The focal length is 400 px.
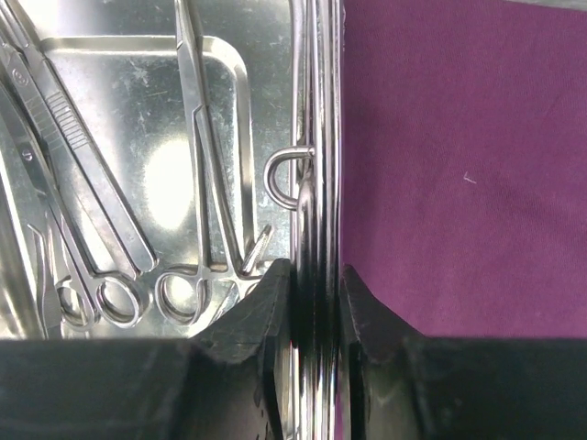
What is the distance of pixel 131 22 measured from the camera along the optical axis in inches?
6.10

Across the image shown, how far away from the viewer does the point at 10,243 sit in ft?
0.670

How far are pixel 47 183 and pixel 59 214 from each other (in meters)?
0.015

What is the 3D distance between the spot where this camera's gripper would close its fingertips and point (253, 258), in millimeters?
42

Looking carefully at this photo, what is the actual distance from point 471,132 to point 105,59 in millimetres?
147

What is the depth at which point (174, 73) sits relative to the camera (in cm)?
15.9

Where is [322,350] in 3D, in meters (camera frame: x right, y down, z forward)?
(0.009, 0.041, 0.122)

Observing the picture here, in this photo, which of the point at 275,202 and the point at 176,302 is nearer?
the point at 275,202

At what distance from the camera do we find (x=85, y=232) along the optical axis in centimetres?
19.5

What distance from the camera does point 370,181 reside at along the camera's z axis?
162 millimetres

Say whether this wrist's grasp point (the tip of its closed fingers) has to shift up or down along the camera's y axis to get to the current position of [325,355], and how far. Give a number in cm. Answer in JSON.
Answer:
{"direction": "down", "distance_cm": 2.2}

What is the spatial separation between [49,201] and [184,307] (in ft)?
0.261

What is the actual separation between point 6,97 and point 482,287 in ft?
0.718

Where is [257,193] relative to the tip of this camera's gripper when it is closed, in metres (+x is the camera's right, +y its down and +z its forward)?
(-0.024, -0.031, 0.022)

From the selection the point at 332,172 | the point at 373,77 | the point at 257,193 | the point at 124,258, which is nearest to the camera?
the point at 332,172

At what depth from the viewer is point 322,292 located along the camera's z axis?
0.118 meters

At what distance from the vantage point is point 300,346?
0.122 meters

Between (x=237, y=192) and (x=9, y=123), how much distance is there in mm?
104

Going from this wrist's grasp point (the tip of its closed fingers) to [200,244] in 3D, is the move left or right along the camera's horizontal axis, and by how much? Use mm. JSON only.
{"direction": "left", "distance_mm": 51}

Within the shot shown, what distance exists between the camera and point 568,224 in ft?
0.491

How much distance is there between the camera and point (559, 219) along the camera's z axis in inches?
5.90

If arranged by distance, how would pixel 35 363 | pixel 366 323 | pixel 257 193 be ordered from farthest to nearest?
pixel 257 193 > pixel 366 323 > pixel 35 363

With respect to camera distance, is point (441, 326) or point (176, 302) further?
point (176, 302)

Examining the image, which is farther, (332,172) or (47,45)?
(47,45)

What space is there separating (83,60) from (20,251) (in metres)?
0.103

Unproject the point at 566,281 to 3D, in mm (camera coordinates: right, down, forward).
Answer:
(113, 26, 155)

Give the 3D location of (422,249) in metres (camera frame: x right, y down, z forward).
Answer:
(0.055, 0.013, 0.165)
